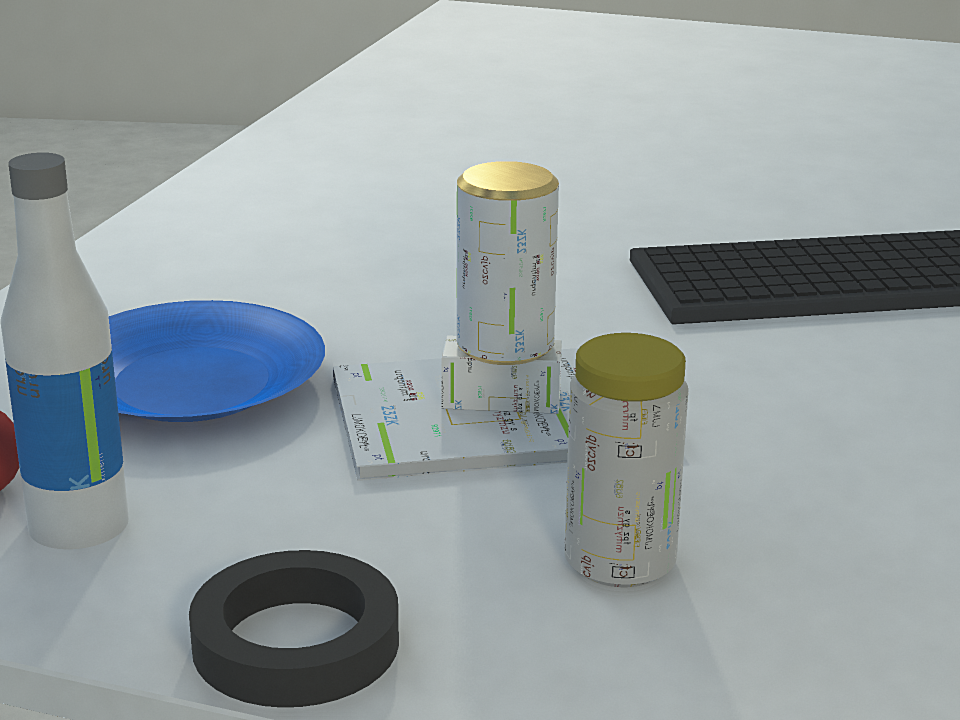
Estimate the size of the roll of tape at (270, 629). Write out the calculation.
Actual size ~ 10.9 cm
Edge pixels: (190, 634), (398, 623)
Apparent size = sqrt((398 - 190)**2 + (634 - 623)**2) = 208 px
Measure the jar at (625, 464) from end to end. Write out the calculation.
Actual size ~ 14.4 cm
Edge pixels: (619, 586), (632, 333)
Apparent size = sqrt((632 - 619)**2 + (586 - 333)**2) = 253 px
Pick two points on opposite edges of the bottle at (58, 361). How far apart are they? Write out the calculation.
Actual size ~ 23.5 cm
Edge pixels: (36, 153), (79, 548)
Apparent size = sqrt((79 - 36)**2 + (548 - 153)**2) = 397 px
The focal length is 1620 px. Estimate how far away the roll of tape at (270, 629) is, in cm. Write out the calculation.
Depth = focal length * actual size / apparent size = 1620 * 10.9 / 208 = 84.9 cm
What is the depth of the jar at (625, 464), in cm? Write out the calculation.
Depth = focal length * actual size / apparent size = 1620 * 14.4 / 253 = 92.2 cm
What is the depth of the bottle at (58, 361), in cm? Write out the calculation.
Depth = focal length * actual size / apparent size = 1620 * 23.5 / 397 = 95.9 cm
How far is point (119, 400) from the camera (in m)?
1.13
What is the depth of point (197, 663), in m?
0.85
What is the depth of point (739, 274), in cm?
130.8
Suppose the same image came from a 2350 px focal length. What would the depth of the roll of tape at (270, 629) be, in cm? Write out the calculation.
Depth = focal length * actual size / apparent size = 2350 * 10.9 / 208 = 123.1 cm
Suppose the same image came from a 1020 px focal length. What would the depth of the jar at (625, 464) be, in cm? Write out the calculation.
Depth = focal length * actual size / apparent size = 1020 * 14.4 / 253 = 58.1 cm
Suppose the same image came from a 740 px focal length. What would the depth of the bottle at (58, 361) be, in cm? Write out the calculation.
Depth = focal length * actual size / apparent size = 740 * 23.5 / 397 = 43.8 cm
